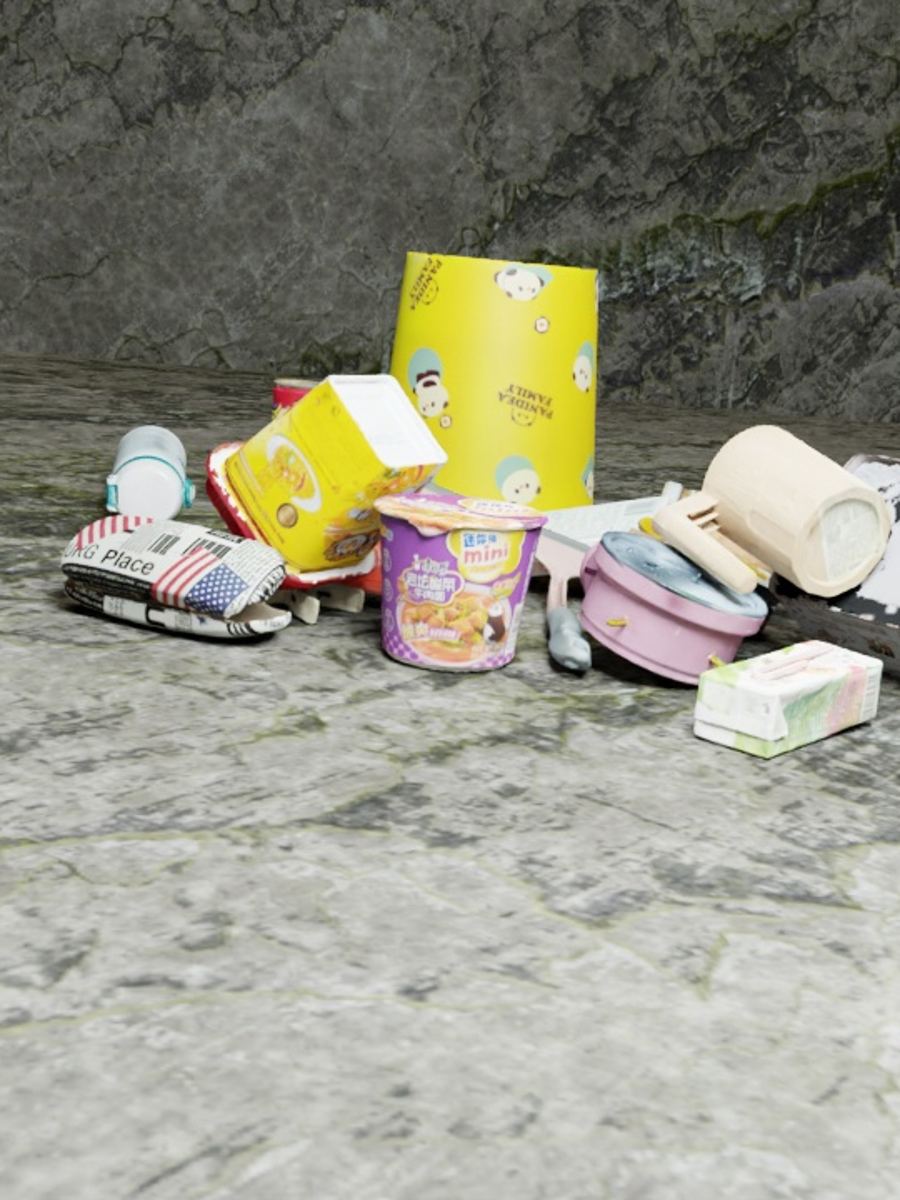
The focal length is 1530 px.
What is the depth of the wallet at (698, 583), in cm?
111.8
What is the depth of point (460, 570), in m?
0.923
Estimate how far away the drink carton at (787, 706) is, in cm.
88.5
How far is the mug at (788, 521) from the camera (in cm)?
101.0
